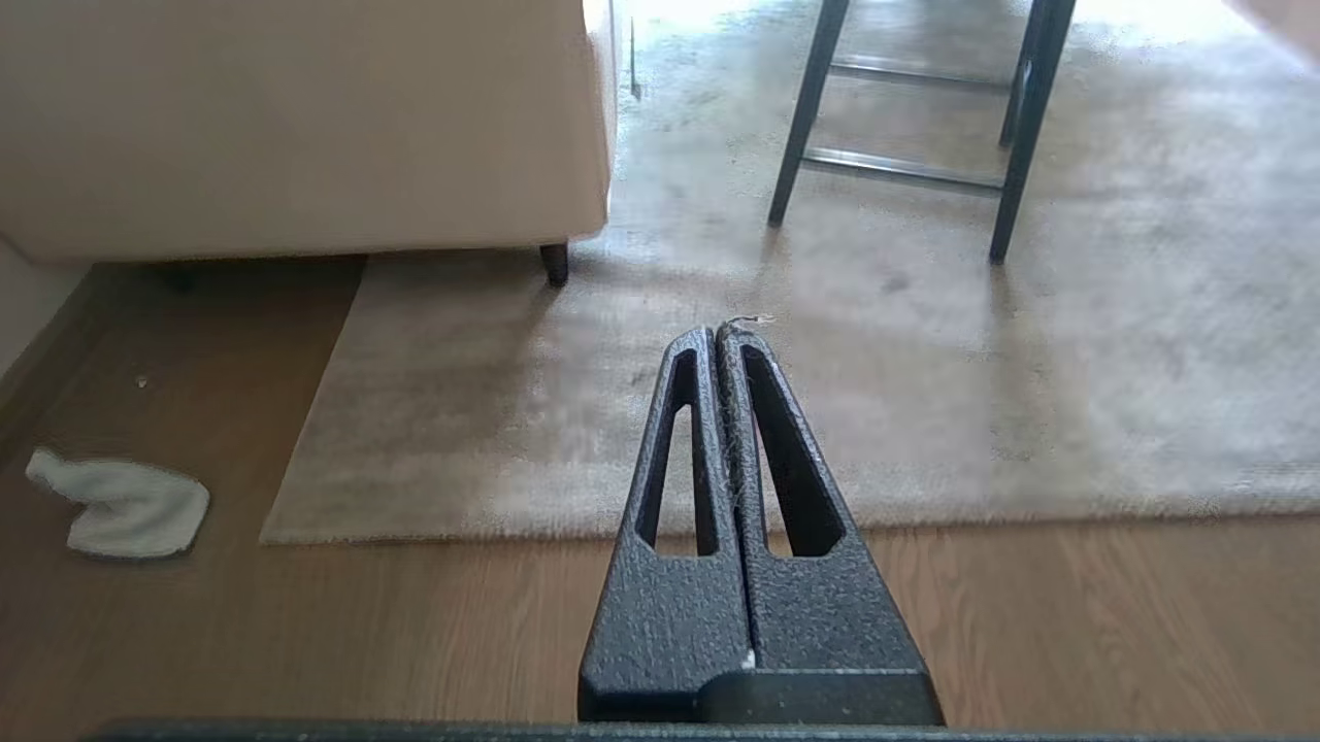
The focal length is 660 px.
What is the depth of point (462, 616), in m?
0.766
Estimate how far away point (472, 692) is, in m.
0.713
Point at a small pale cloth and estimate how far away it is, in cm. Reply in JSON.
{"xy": [118, 504], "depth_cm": 82.7}
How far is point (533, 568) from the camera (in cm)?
79.9
